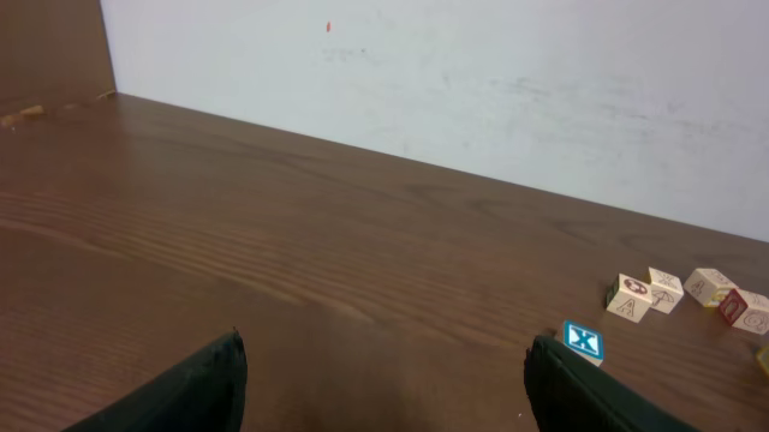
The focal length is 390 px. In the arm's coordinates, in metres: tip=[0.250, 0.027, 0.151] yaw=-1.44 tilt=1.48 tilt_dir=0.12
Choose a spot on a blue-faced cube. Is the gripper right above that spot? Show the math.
Blue-faced cube: at (580, 337)
Spot straight below the gripper: below the image
Gap right in the image ~ 0.179 m
Gap up in the image ~ 0.147 m
Image right, in the arm's axes = (cos(yaw), sin(yaw)) = (cos(-1.44), sin(-1.44)) = (0.130, -0.991)
Image up, in the arm's axes = (-sin(yaw), cos(yaw)) = (0.991, 0.130)
Move = gap right * image right + gap up * image up = 0.179 * (0.130, -0.991) + 0.147 * (0.991, 0.130) = (0.169, -0.158) m
Goal = tip + move = (0.250, 0.027) + (0.169, -0.158) = (0.419, -0.131) m
Distance to move = sqrt(0.169**2 + (-0.158)**2) = 0.231 m
Lined up (within 0.02 m)? 0.231 >= 0.02, so no
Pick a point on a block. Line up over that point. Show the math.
Block: at (629, 295)
Spot straight below the gripper: below the image
Gap right in the image ~ 0.259 m
Gap up in the image ~ 0.213 m
Image right, in the arm's axes = (cos(yaw), sin(yaw)) = (cos(-1.44), sin(-1.44)) = (0.130, -0.991)
Image up, in the arm's axes = (-sin(yaw), cos(yaw)) = (0.991, 0.130)
Move = gap right * image right + gap up * image up = 0.259 * (0.130, -0.991) + 0.213 * (0.991, 0.130) = (0.245, -0.229) m
Goal = tip + move = (0.250, 0.027) + (0.245, -0.229) = (0.495, -0.202) m
Distance to move = sqrt(0.245**2 + (-0.229)**2) = 0.335 m
Lined up before moving (within 0.02 m)? 0.335 >= 0.02, so no
